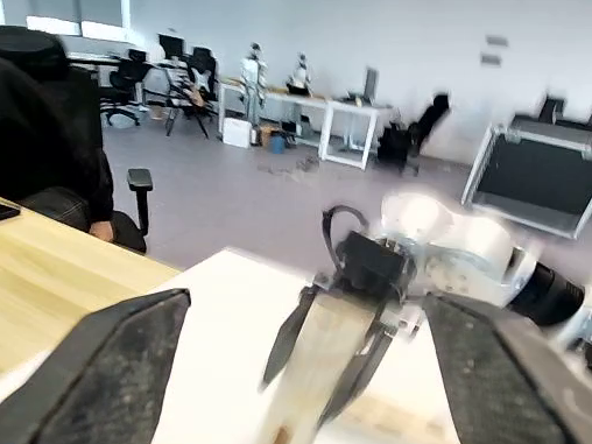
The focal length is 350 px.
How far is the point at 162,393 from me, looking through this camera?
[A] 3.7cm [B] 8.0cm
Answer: B
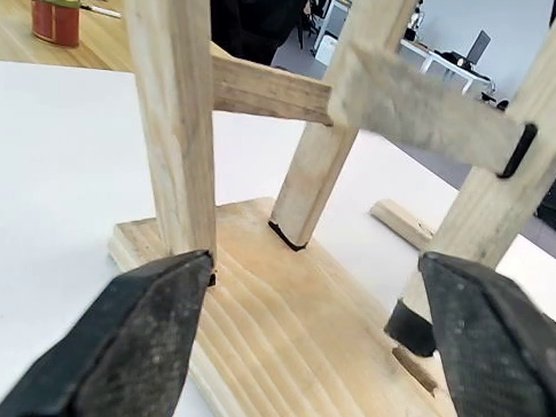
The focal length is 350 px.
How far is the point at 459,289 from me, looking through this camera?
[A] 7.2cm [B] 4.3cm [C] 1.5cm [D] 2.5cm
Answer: A
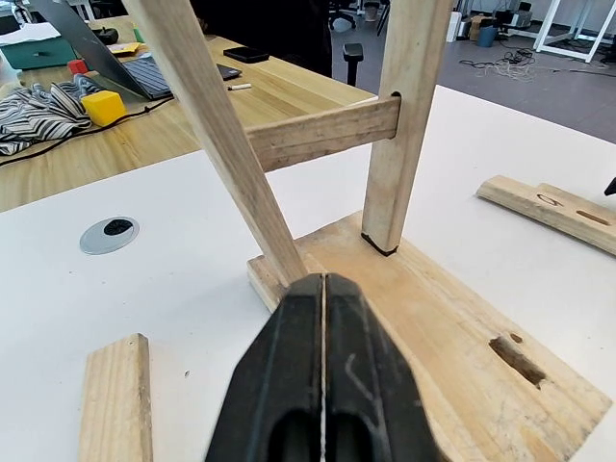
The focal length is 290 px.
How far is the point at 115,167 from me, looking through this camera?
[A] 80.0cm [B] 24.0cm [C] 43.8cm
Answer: C
